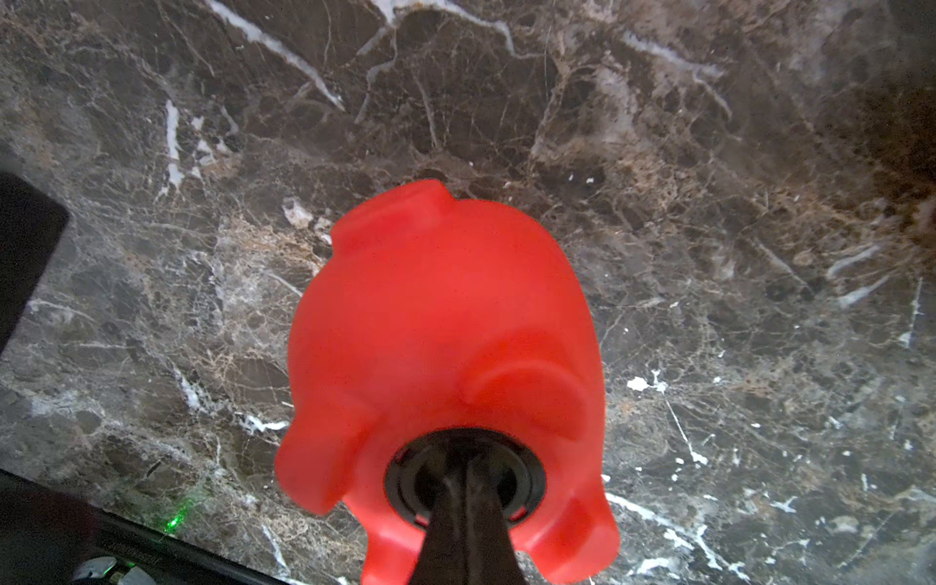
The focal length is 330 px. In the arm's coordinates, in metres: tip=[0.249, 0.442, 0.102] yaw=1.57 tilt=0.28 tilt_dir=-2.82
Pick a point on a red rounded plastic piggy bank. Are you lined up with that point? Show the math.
Red rounded plastic piggy bank: at (443, 334)
Going straight down, the gripper lands at: (483, 355)
Gap right in the image: about -0.004 m
Gap up in the image: about 0.045 m
Image right, in the arm's axes = (cos(yaw), sin(yaw)) = (cos(1.57), sin(1.57)) = (0.001, 1.000)
Image up, in the arm's axes = (-sin(yaw), cos(yaw)) = (-1.000, 0.001)
Move = gap right * image right + gap up * image up = -0.004 * (0.001, 1.000) + 0.045 * (-1.000, 0.001) = (-0.045, -0.004) m
New position = tip + move = (0.249, 0.442) + (-0.045, -0.004) = (0.204, 0.438) m
Length of the move = sqrt((-0.045)^2 + (-0.004)^2) = 0.045 m
Lined up (within 0.02 m)? 0.045 >= 0.02, so no
